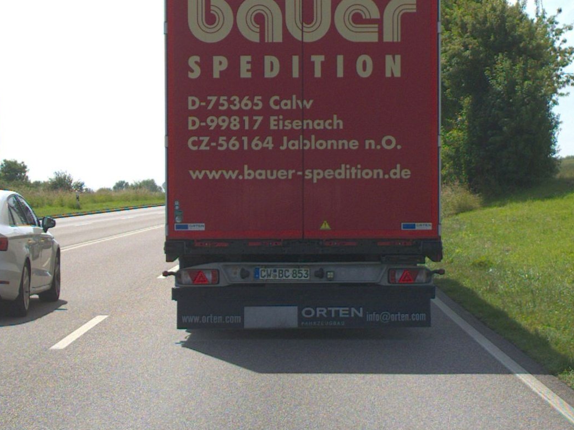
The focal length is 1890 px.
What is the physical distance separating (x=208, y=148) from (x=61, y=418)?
5574 millimetres

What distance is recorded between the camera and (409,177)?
55.6 feet

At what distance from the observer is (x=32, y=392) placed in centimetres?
1319

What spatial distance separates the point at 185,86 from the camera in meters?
17.0

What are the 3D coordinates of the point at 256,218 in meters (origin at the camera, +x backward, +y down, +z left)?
(-17.00, 0.03, 0.27)

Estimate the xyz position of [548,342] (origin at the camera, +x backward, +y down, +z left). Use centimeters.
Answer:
(-1717, 115, -237)

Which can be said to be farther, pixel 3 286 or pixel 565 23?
pixel 565 23

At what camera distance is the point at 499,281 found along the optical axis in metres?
26.5

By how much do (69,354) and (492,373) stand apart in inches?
148

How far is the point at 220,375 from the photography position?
14354mm

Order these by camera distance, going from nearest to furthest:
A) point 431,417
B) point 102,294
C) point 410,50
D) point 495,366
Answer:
1. point 431,417
2. point 495,366
3. point 410,50
4. point 102,294

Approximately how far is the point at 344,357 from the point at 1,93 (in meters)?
36.5

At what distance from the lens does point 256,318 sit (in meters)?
17.0

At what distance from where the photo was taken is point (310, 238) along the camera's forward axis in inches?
669

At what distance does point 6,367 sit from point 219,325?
2630 millimetres

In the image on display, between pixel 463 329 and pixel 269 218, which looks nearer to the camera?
pixel 269 218

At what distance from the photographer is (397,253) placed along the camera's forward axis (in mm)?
17004

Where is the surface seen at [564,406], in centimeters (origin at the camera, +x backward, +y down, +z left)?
(-1252, 126, -183)

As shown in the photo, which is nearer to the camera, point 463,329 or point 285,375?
point 285,375

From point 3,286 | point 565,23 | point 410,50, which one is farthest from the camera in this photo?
point 565,23

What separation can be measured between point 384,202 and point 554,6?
64331 millimetres

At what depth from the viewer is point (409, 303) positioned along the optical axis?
55.9 feet

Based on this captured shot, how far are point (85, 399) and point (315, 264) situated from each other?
261 inches
